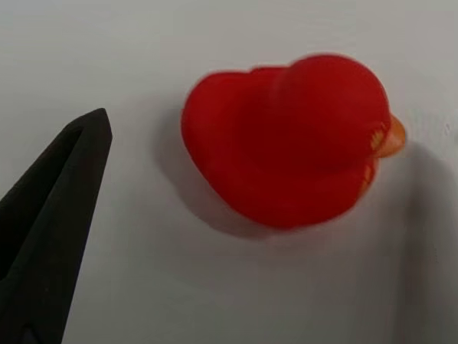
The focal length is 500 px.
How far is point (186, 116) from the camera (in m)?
0.13
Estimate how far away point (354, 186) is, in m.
0.12
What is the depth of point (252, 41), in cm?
16.4
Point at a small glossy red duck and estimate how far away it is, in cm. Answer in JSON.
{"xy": [290, 129], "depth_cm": 11.0}
